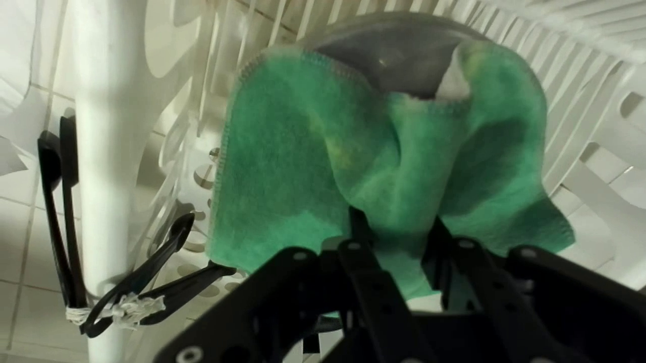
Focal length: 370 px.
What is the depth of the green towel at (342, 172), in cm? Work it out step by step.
Actual size: about 13.3 cm
Endpoints: (216, 177), (541, 165)
Size in pixels = sqrt((541 - 216)^2 + (177 - 165)^2) = 325 px
Depth = focal length * actual size / size in pixels = 370 * 13.3 / 325 = 15.1 cm
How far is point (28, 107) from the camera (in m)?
0.250
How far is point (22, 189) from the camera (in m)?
0.293
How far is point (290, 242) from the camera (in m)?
0.166
